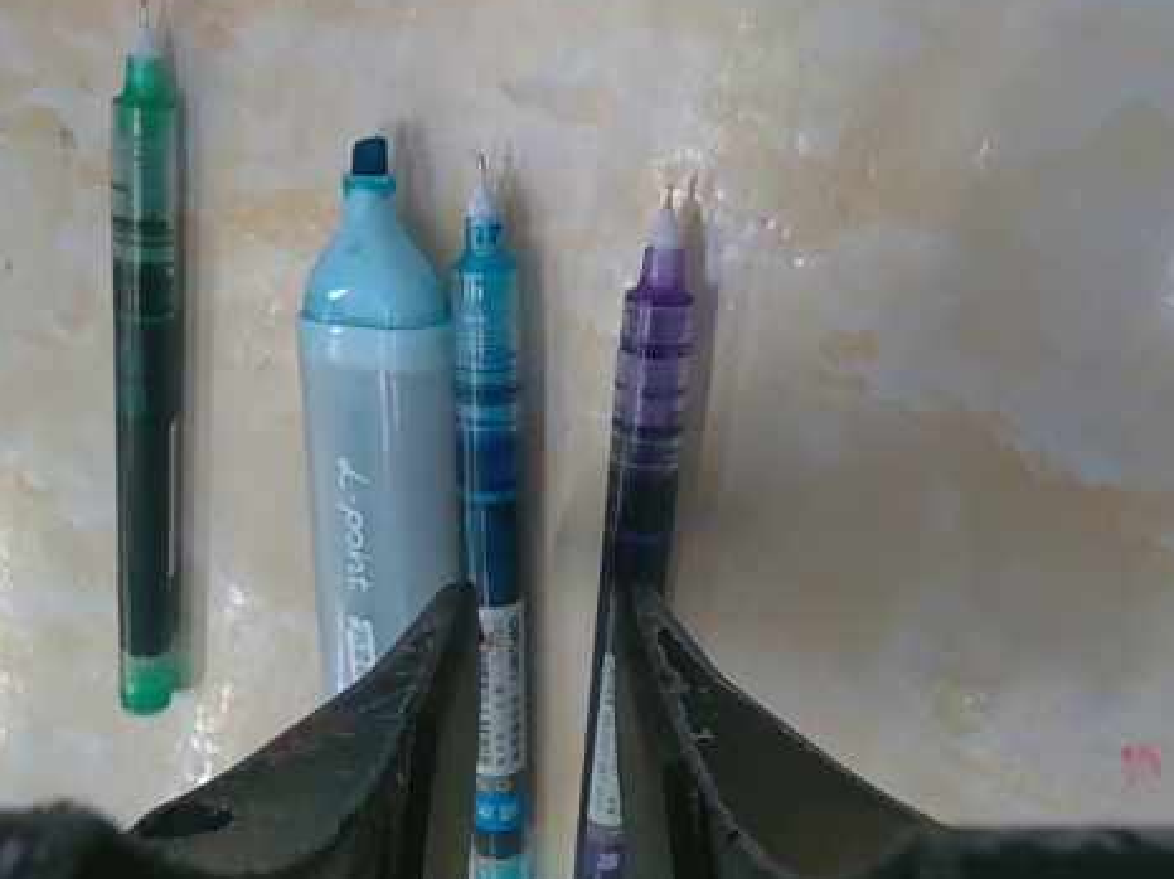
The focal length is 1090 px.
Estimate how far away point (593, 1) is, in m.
0.138
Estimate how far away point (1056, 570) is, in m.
0.138
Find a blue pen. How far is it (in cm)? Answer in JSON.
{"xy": [484, 275], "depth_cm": 14.8}
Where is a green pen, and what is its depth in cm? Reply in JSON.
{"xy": [142, 129], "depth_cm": 16.2}
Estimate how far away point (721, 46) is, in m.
0.134
